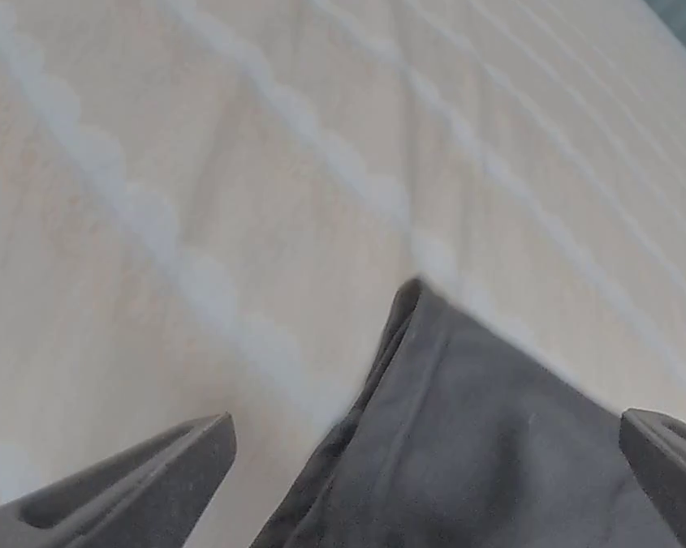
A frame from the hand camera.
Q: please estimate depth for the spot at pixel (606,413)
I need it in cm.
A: 17cm.
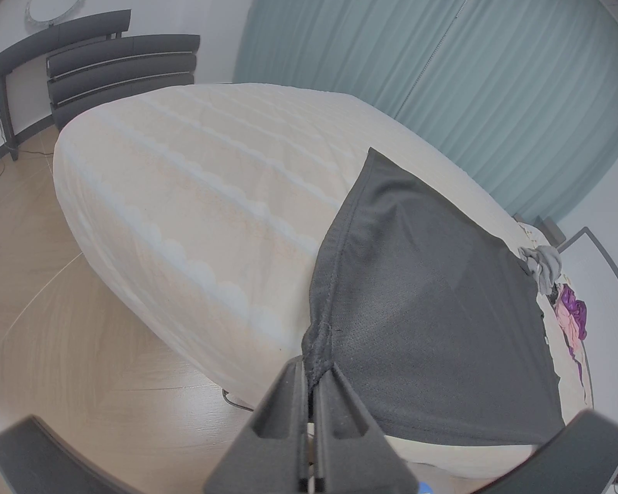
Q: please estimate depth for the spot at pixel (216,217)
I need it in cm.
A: 16cm.
